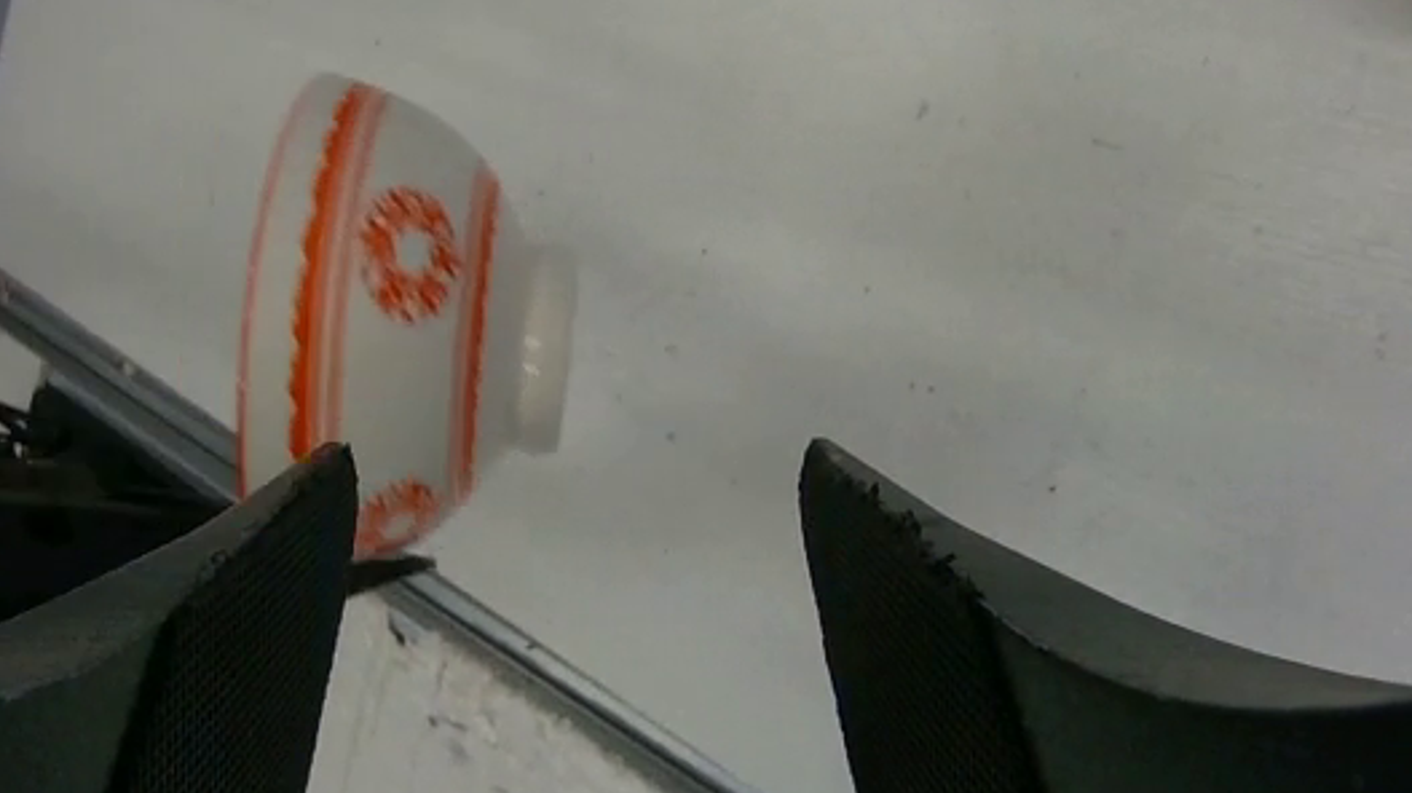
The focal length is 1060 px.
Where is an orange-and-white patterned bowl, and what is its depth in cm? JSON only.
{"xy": [403, 320], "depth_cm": 21.0}
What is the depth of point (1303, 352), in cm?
31.4
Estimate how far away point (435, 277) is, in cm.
21.5
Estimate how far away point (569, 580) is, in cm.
46.0
